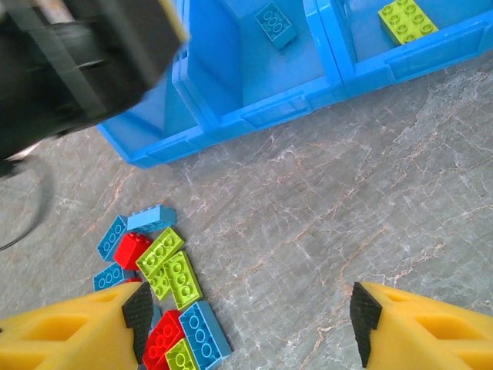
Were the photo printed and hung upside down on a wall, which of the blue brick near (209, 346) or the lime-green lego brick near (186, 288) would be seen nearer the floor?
The lime-green lego brick
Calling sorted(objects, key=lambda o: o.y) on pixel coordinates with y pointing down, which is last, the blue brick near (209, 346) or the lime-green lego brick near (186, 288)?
The blue brick
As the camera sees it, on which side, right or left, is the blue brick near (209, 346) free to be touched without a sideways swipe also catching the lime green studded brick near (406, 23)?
Left
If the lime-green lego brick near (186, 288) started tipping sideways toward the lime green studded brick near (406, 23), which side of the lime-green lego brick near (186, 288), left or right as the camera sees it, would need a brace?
Right
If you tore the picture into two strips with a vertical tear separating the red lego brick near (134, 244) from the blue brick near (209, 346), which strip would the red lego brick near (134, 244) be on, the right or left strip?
Left
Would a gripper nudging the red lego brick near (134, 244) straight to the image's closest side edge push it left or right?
Left
